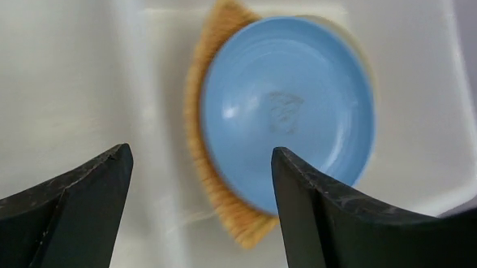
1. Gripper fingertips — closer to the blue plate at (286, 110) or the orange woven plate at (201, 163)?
closer: the orange woven plate
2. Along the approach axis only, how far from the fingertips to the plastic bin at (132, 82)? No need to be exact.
It's 8cm.
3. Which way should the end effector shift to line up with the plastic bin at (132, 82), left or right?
Going by the photo, left.
